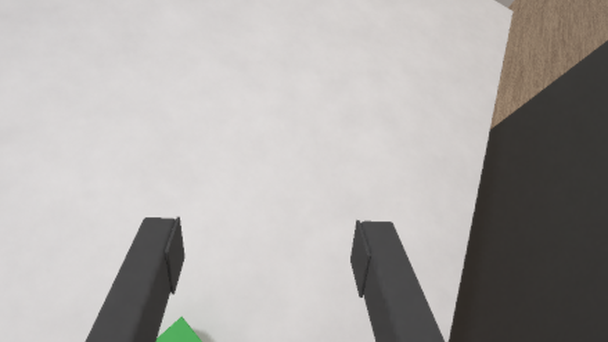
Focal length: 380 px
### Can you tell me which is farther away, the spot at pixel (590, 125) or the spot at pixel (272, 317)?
the spot at pixel (590, 125)

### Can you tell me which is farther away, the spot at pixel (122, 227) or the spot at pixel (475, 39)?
the spot at pixel (475, 39)

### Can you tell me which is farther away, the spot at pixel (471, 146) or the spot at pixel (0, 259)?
the spot at pixel (471, 146)

